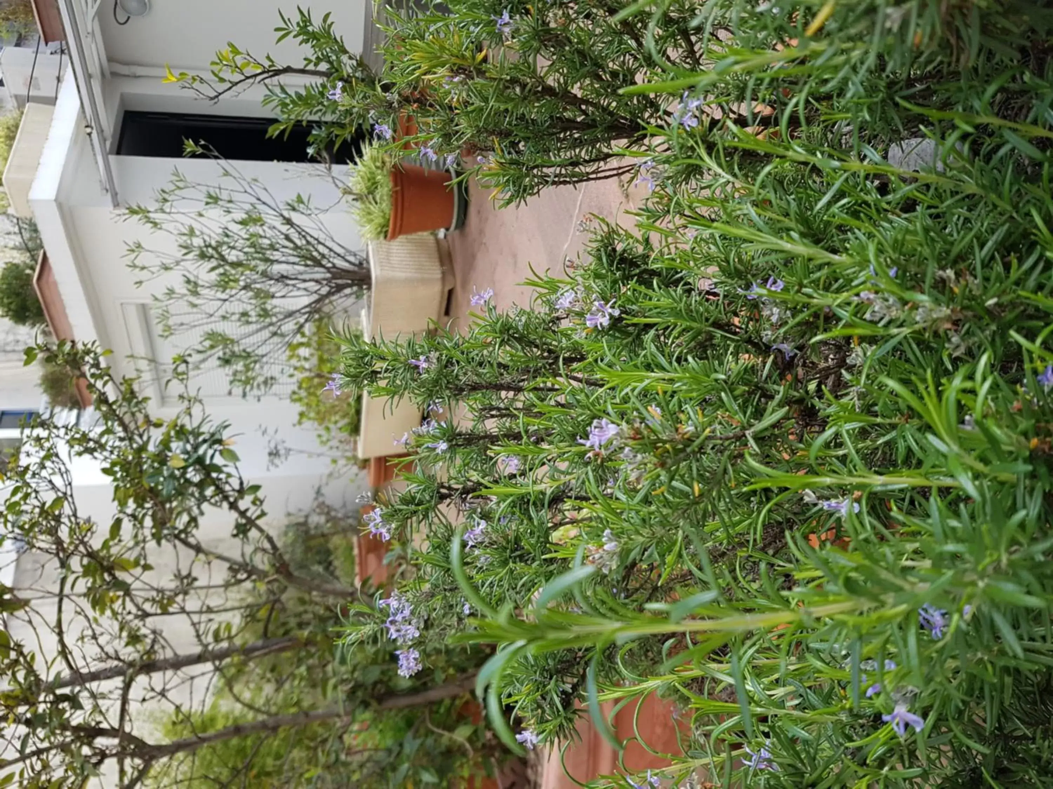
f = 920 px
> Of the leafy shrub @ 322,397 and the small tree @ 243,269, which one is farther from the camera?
The leafy shrub is deeper.
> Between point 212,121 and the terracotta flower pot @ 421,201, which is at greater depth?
It's point 212,121.
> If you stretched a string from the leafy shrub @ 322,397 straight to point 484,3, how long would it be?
Estimated: 3.04 m.
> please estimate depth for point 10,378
Looks like 5.03 m.
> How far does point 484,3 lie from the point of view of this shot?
I'd say 1.68 m.
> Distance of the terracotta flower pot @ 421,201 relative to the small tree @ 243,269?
0.81 m
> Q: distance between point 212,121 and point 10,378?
About 2.04 m.
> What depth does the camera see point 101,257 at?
Point 101,257 sits about 3.93 m away.
